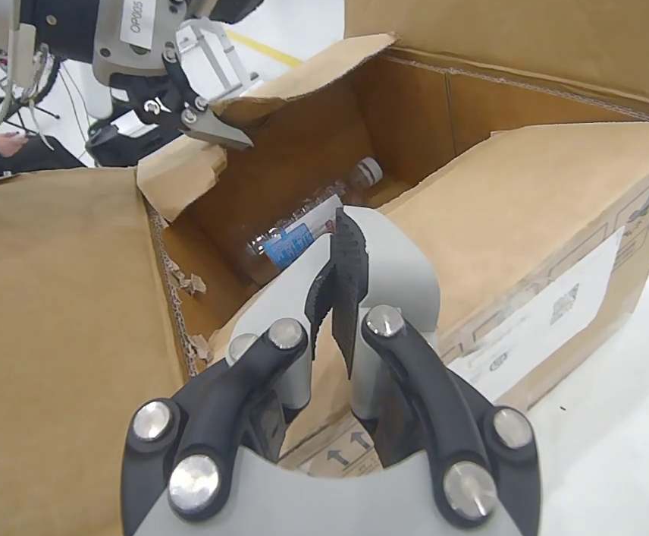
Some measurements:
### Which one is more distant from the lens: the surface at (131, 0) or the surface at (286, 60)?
As for the surface at (131, 0) and the surface at (286, 60), the farther away is the surface at (286, 60).

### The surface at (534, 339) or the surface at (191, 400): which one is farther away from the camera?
Comparing the surface at (534, 339) with the surface at (191, 400), the object at greater depth is the surface at (534, 339).

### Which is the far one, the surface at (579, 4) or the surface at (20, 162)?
Depth comparison of the surface at (579, 4) and the surface at (20, 162): the farther is the surface at (20, 162).

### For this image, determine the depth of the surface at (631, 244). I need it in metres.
As far as I can tell, the surface at (631, 244) is 0.16 metres from the camera.

